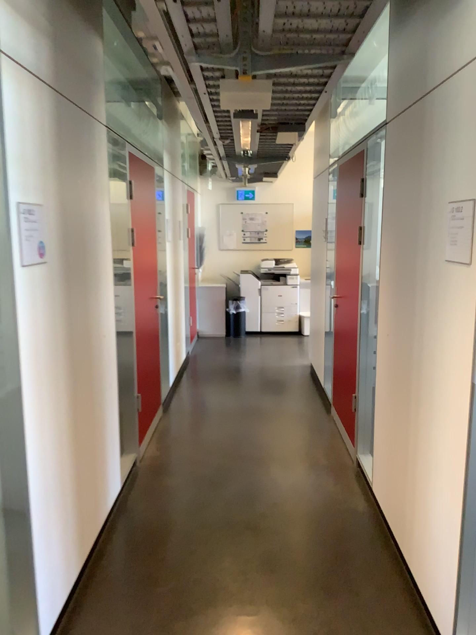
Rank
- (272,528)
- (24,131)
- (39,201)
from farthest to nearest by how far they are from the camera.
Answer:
1. (272,528)
2. (39,201)
3. (24,131)

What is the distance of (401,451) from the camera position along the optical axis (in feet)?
8.32

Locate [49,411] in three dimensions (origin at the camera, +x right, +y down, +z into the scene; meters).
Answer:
(-0.72, 0.39, 2.03)

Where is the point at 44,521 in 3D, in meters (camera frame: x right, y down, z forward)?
(-0.71, 0.77, 1.95)

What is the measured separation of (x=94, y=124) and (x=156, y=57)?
51cm

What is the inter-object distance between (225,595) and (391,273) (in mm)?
1717

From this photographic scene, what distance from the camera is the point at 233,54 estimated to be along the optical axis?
7.07 feet

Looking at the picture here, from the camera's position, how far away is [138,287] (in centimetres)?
350

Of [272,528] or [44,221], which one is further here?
[272,528]

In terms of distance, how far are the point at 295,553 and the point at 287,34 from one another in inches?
92.2

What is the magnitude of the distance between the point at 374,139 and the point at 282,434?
230 centimetres

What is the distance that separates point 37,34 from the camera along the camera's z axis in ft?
6.25

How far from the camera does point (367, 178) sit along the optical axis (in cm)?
326

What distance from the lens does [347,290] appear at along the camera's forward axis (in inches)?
144

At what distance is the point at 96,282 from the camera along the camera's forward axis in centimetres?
266

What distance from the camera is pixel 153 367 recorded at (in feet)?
12.2

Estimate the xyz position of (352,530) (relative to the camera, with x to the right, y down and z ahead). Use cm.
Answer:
(61, 117, 282)

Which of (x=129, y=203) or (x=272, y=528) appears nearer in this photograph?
(x=272, y=528)

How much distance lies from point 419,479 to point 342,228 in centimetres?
187

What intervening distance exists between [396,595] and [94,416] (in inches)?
63.2

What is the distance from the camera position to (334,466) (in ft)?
11.8

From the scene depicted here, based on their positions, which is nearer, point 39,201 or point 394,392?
point 39,201

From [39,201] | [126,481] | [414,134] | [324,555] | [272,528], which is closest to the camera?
[39,201]
